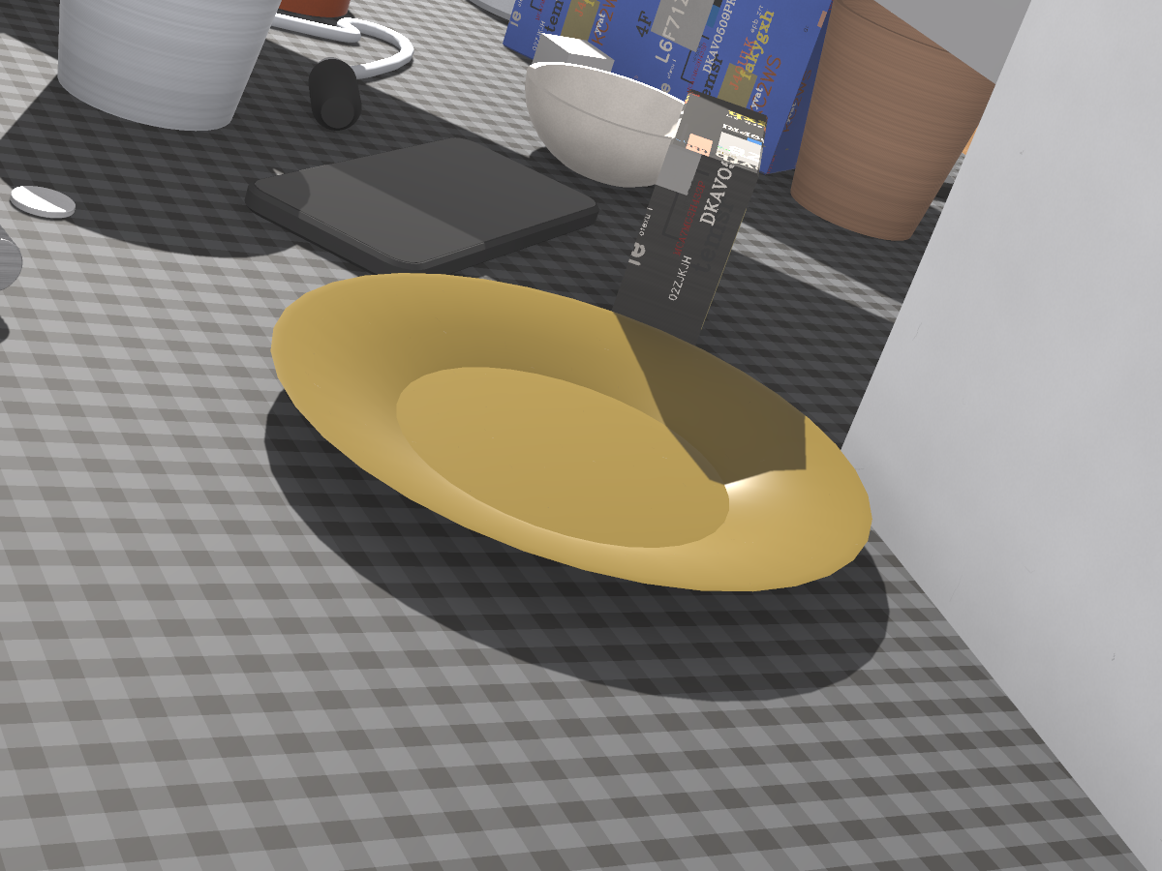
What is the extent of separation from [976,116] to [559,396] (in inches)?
12.98

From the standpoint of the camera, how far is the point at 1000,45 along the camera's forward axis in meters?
0.53

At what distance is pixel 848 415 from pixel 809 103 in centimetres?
27.6

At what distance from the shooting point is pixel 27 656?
0.35 meters

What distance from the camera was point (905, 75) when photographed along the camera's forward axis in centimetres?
75.0

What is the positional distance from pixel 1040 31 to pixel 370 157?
260 mm

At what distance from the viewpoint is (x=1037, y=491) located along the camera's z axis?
0.46m

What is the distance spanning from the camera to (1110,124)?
44.7 centimetres

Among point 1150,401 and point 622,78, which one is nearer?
point 1150,401

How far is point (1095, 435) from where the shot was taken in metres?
0.44

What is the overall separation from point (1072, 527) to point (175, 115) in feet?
1.15

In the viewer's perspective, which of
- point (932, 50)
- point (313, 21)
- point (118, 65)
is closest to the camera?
point (118, 65)

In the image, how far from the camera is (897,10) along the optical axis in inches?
23.12

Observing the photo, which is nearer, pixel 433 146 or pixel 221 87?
pixel 221 87

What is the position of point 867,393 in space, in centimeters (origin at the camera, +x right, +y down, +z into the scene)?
(8.4, -1.2, 53.2)

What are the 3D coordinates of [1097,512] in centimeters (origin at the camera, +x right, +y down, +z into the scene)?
(12.4, 1.8, 43.3)

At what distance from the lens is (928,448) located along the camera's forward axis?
50.0 centimetres
